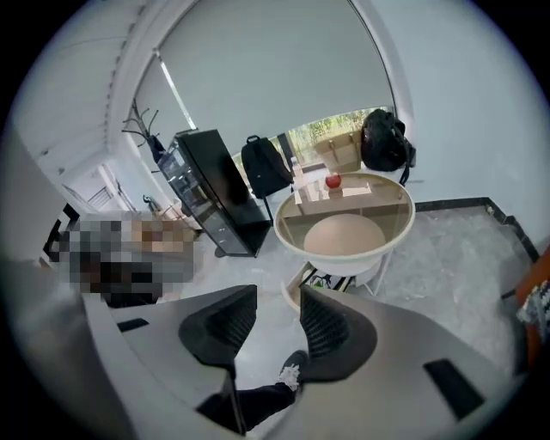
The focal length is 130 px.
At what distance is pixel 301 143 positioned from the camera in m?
1.039

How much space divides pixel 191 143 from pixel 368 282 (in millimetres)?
1374

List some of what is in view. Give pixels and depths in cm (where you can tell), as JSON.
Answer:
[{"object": "shoe", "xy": [296, 365]}, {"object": "wooden box", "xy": [341, 152], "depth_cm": 79.4}]

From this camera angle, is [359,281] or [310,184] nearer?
[359,281]

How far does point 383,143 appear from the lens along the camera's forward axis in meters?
0.552

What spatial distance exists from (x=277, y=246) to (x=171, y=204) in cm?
206.3

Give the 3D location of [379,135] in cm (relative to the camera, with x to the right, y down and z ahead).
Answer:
(56.5, -48.3, 54.3)

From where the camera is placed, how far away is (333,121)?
83.1 cm

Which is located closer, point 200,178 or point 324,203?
point 324,203

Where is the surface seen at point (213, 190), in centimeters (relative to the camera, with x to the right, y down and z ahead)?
(-45.3, -21.6, 83.9)

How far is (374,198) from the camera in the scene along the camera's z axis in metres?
0.499

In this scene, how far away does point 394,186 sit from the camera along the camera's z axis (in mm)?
485

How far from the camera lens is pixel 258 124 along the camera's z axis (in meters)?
0.965

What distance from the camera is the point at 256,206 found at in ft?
4.241

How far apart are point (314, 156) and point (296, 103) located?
0.479 metres

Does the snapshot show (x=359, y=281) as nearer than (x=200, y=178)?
Yes

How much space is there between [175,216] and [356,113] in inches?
110.00

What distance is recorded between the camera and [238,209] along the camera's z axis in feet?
3.445
